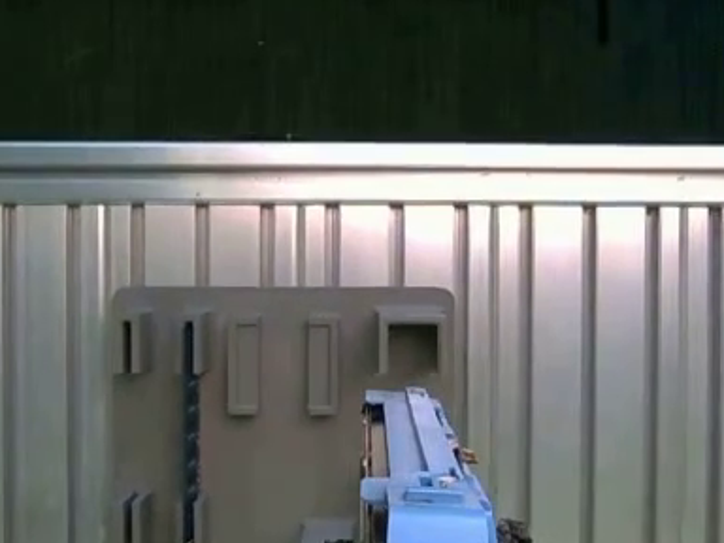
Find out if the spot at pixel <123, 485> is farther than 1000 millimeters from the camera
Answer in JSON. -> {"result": false}
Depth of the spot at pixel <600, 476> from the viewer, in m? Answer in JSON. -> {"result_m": 0.464}
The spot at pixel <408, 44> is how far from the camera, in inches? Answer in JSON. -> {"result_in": 49.9}
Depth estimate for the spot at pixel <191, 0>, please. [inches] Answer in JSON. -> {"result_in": 49.6}
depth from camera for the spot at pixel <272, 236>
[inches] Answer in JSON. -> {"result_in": 18.2}
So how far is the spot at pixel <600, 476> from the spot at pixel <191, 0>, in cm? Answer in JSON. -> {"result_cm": 108.1}
